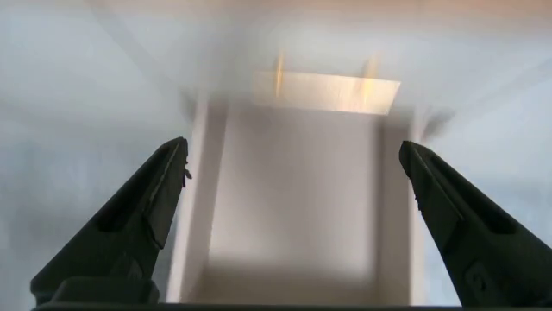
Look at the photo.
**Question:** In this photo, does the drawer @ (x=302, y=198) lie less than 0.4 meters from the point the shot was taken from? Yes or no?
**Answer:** no

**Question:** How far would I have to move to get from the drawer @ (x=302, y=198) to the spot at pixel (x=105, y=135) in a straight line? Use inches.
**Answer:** 20.4 inches

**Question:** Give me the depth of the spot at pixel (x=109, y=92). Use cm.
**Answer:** 41.3 centimeters

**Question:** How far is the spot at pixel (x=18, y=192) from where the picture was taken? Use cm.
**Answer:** 98.2 centimeters

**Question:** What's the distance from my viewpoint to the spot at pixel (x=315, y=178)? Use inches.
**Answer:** 22.4 inches

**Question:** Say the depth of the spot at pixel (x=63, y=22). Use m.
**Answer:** 0.253 meters

